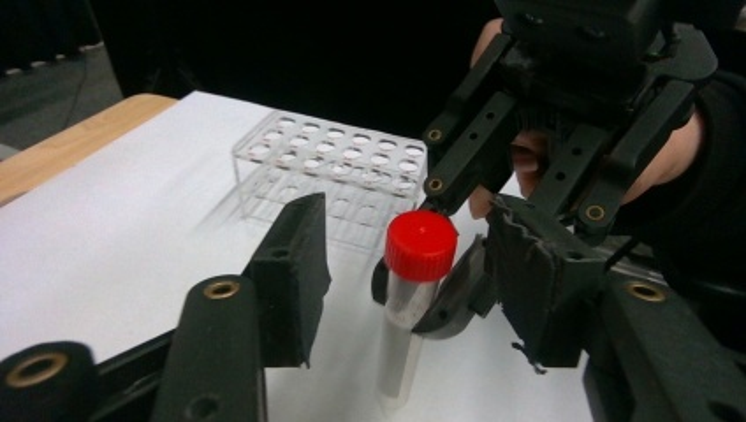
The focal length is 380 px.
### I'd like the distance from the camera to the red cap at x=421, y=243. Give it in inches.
Maybe 4.4 in.

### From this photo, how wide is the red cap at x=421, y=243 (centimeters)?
About 2.0 cm, judging by the image.

